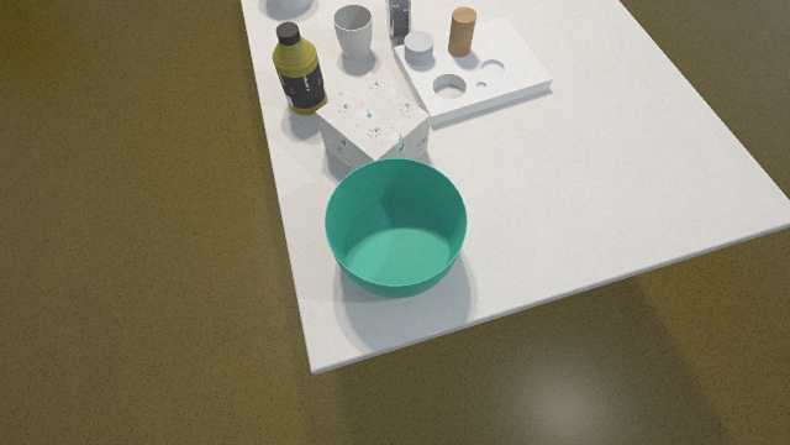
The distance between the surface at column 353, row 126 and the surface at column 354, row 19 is 0.260 meters.
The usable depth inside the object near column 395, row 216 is 0.082 meters.
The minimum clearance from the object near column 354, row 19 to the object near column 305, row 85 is 0.070 meters.
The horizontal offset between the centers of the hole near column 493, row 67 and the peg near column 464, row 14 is 0.066 meters.
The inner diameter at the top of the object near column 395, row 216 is 0.158 meters.
